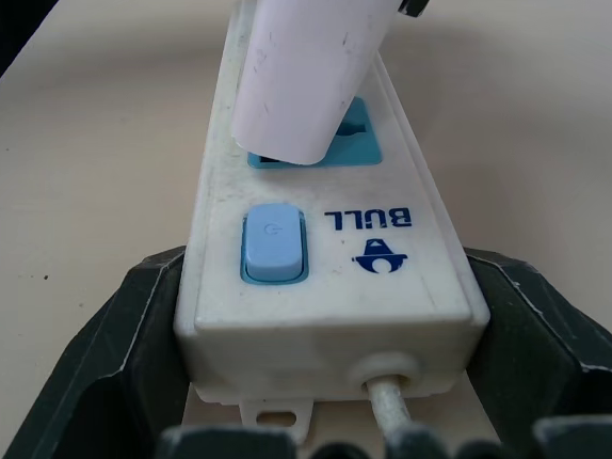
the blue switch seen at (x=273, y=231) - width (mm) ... 11
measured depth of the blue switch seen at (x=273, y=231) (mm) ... 80
